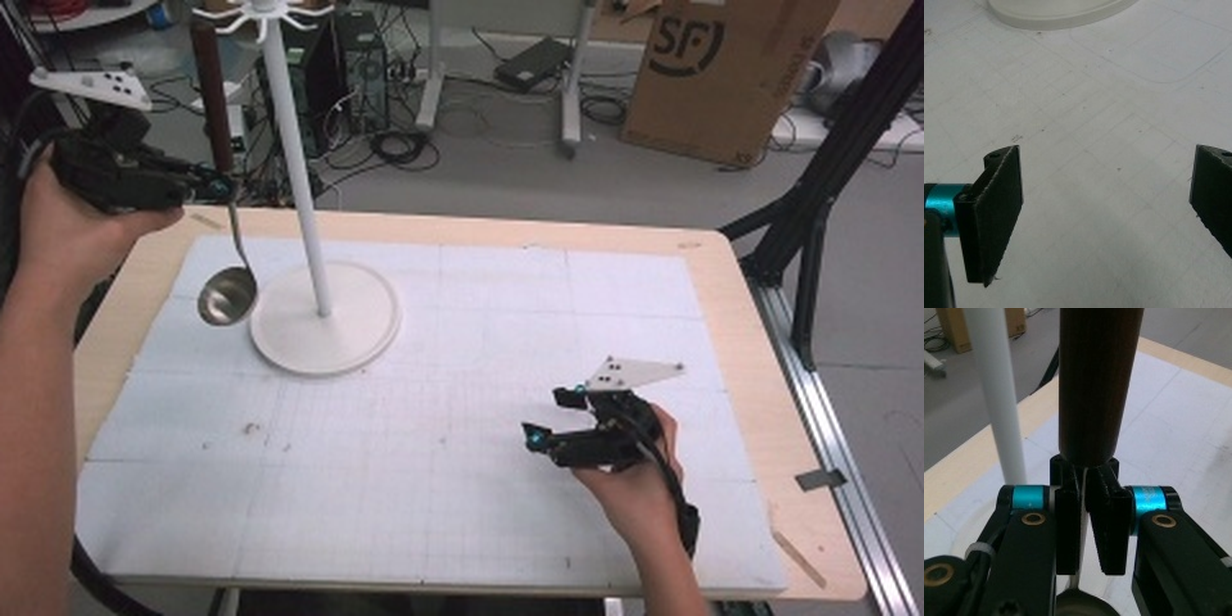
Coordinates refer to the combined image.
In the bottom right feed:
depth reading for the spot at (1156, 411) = 57.8 centimetres.
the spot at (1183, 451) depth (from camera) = 51.5 centimetres.
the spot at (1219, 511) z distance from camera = 44.3 centimetres.
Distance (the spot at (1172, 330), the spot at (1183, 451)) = 194.6 centimetres.
